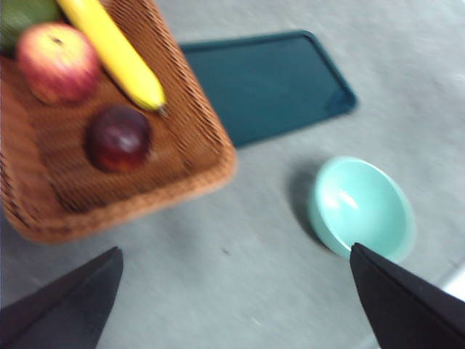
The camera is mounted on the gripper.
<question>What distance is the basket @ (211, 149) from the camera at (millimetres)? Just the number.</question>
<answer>338</answer>
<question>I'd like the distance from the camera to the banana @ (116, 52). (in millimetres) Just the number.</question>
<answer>348</answer>
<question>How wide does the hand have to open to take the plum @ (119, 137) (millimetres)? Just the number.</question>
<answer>58</answer>
